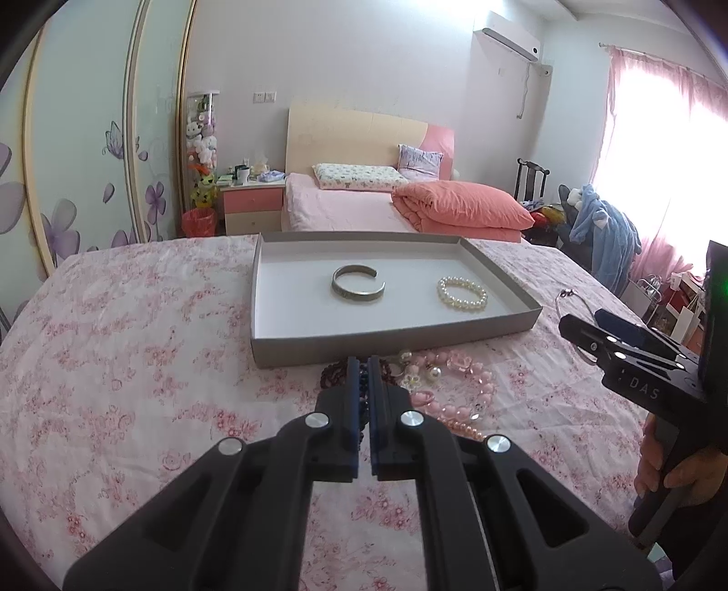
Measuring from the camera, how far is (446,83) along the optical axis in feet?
6.206

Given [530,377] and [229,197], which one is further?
[229,197]

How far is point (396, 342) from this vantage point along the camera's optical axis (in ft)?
0.790

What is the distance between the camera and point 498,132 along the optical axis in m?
2.301

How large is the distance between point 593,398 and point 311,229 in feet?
3.893

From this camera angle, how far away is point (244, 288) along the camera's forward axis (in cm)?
30.6

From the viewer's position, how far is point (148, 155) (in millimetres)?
1110

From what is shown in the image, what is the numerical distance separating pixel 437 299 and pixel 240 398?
0.812 ft

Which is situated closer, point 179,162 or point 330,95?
point 179,162

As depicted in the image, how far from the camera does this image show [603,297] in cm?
43.8

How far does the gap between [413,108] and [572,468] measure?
256.3cm

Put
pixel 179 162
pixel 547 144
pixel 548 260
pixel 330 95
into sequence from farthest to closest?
pixel 547 144
pixel 330 95
pixel 179 162
pixel 548 260

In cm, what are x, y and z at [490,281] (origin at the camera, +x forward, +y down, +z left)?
(38.0, -2.3, -18.7)

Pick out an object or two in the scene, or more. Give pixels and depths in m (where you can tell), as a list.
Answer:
- pink bead bracelet (473, 396)
- white pearl bracelet (462, 294)
- silver cuff (358, 283): 0.341 m
- pink flowered cloth (137, 346): 0.204 m
- shallow grey tray (396, 339): 0.238 m
- pale pink pearl strand (460, 428)

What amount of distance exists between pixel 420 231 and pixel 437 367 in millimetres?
1189

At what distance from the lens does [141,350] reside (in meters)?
0.202

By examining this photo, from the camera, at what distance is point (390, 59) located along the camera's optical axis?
1.670 meters

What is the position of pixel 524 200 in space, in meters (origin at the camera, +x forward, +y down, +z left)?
(2.312, -0.953, -1.595)
